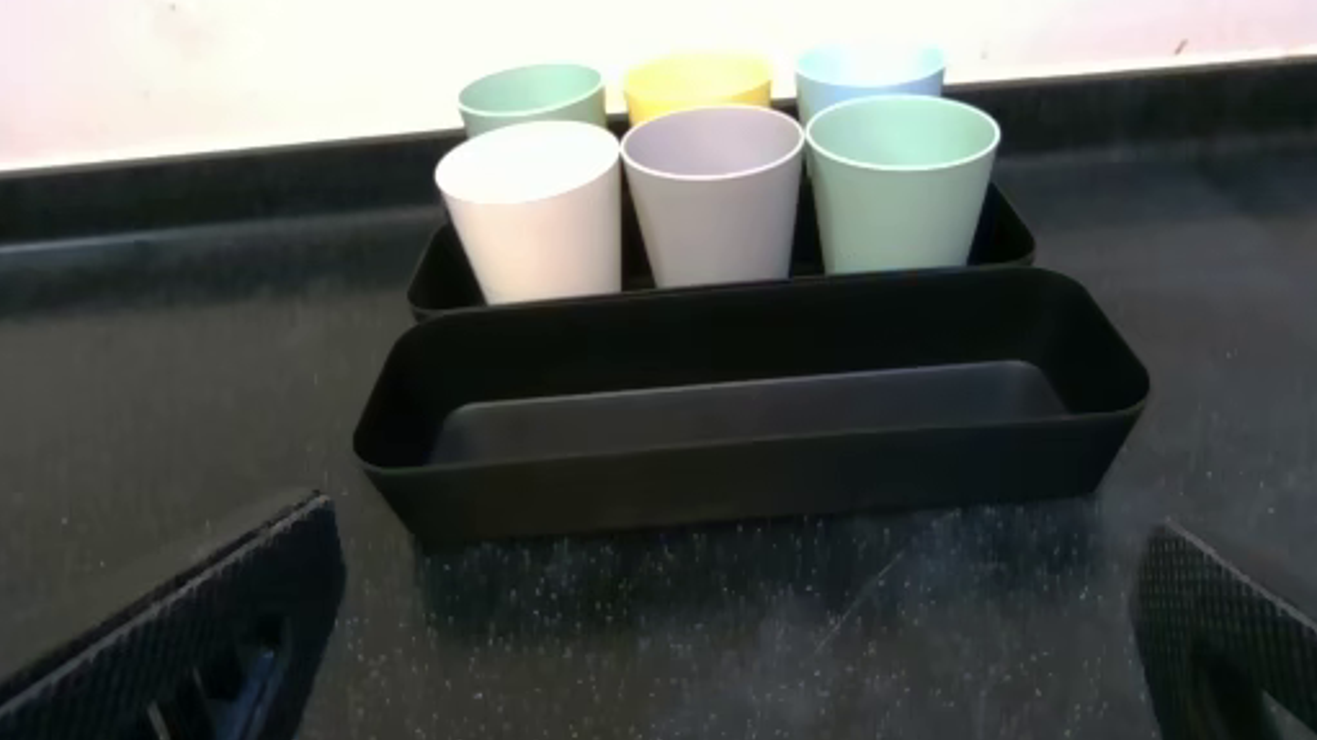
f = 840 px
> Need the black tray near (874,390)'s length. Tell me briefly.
26.4 cm or so.
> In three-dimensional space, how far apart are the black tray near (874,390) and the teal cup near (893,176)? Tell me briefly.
Estimated: 8.5 cm.
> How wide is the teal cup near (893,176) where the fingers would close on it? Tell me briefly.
Somewhere near 6.7 cm.
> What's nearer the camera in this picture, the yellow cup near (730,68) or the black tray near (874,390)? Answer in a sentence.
The black tray is closer to the camera.
